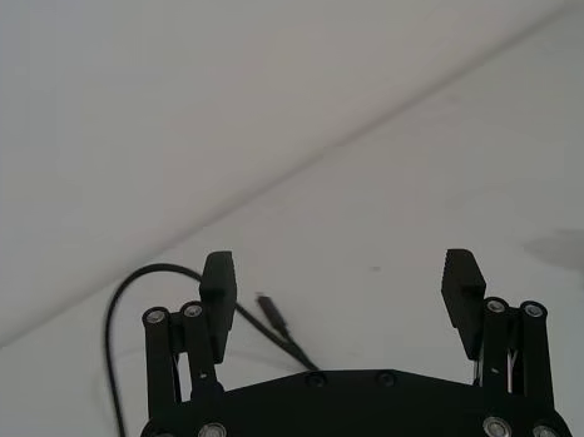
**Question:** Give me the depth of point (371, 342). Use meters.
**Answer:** 0.348 m

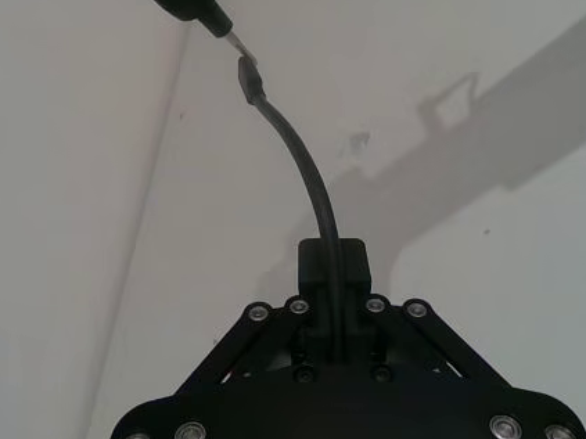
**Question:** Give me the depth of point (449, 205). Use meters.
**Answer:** 0.325 m

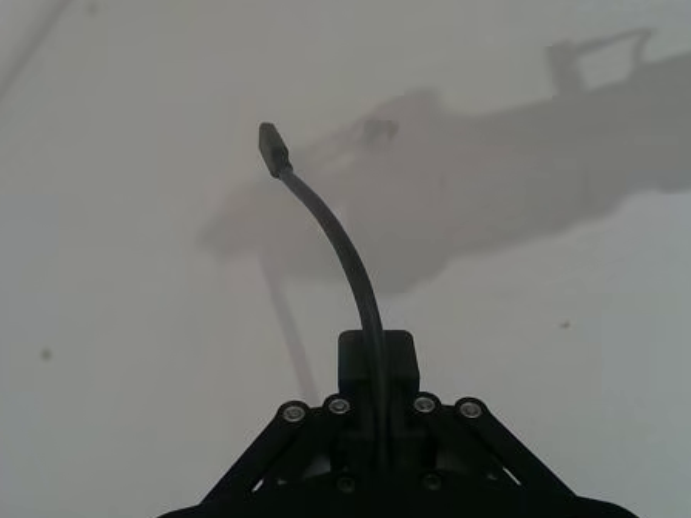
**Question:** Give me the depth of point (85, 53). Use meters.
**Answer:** 0.410 m

